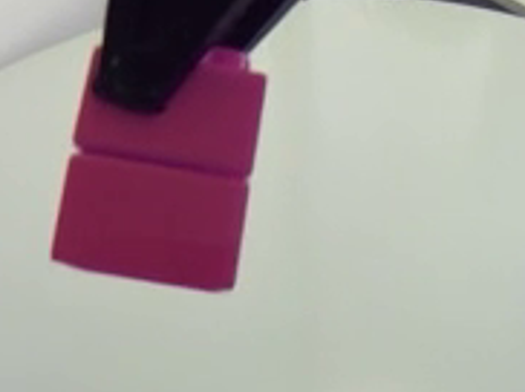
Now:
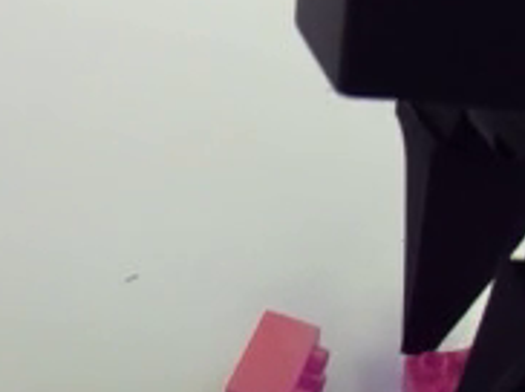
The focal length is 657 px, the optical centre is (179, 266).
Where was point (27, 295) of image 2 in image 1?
out of view
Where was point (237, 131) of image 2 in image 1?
out of view
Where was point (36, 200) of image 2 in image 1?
out of view
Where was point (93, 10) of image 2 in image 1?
out of view
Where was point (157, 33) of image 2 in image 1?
out of view
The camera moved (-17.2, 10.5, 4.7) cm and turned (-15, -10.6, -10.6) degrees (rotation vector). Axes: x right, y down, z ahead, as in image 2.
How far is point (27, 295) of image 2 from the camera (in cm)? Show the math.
Same point in image 1: out of view, so can't triangulate
Depth by eye ~ 26.4 cm
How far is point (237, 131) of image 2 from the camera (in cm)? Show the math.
Same point in image 1: out of view, so can't triangulate
Depth by eye ~ 30.9 cm
